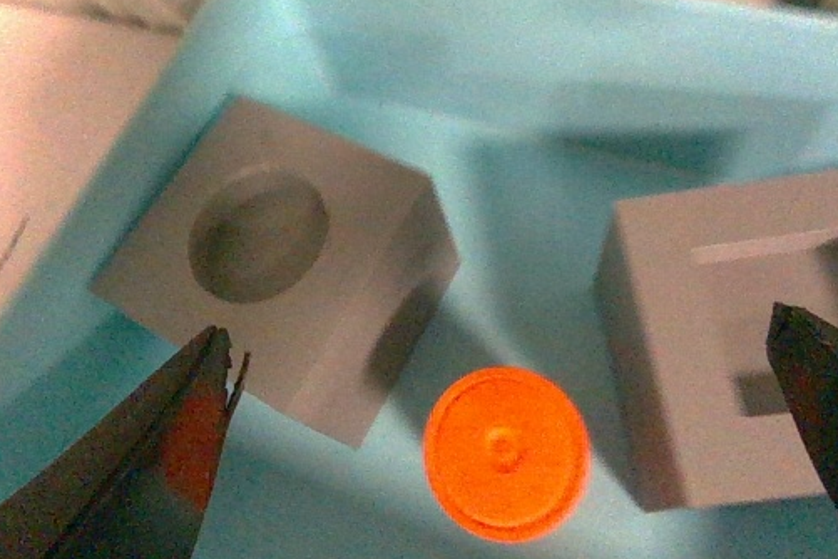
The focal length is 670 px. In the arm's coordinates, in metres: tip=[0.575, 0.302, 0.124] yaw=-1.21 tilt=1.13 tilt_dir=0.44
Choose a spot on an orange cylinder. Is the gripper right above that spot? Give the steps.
Orange cylinder: at (505, 452)
Spot straight below the gripper: (504, 467)
Error right in the picture ~ 0.000 m
Error up in the picture ~ 0.004 m
Picture right, in the arm's axes = (cos(yaw), sin(yaw)) = (cos(-1.21), sin(-1.21)) = (0.353, -0.936)
Picture up, in the arm's axes = (-sin(yaw), cos(yaw)) = (0.936, 0.353)
Move = error right * picture right + error up * picture up = 0.000 * (0.353, -0.936) + 0.004 * (0.936, 0.353) = (0.004, 0.001) m
Goal = tip + move = (0.575, 0.302) + (0.004, 0.001) = (0.579, 0.303) m
Distance to move = sqrt(0.004**2 + 0.001**2) = 0.004 m
Lined up (within 0.02 m)? 0.004 < 0.02, so yes
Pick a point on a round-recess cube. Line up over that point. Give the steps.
Round-recess cube: at (283, 258)
Spot straight below the gripper: (504, 467)
Error right in the picture ~ -0.070 m
Error up in the picture ~ 0.068 m
Picture right, in the arm's axes = (cos(yaw), sin(yaw)) = (cos(-1.21), sin(-1.21)) = (0.353, -0.936)
Picture up, in the arm's axes = (-sin(yaw), cos(yaw)) = (0.936, 0.353)
Move = error right * picture right + error up * picture up = -0.070 * (0.353, -0.936) + 0.068 * (0.936, 0.353) = (0.039, 0.090) m
Goal = tip + move = (0.575, 0.302) + (0.039, 0.090) = (0.614, 0.392) m
Distance to move = sqrt(0.039**2 + 0.090**2) = 0.098 m
Lined up to begin with (within 0.02 m)? 0.098 >= 0.02, so no
